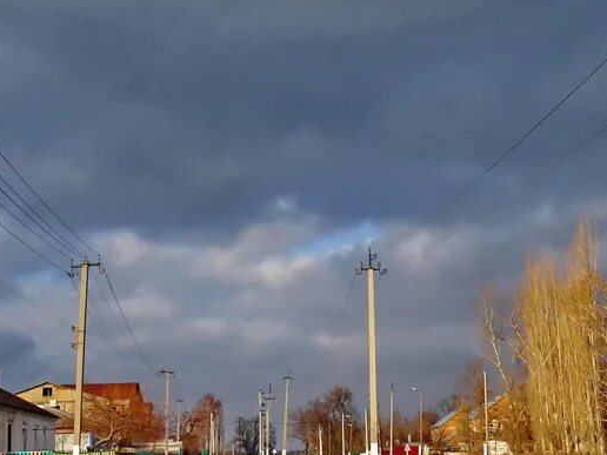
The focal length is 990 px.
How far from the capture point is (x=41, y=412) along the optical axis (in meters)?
71.1

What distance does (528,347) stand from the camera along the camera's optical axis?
227 ft

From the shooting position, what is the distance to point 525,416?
7282 centimetres

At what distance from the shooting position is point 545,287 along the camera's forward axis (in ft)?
223

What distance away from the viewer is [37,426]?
69116 millimetres

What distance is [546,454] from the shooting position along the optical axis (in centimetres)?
6711

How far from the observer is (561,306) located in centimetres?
6552

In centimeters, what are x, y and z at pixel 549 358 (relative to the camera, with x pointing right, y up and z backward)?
(1704, -907, -6665)

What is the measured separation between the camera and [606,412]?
207 feet

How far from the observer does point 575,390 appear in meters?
63.5
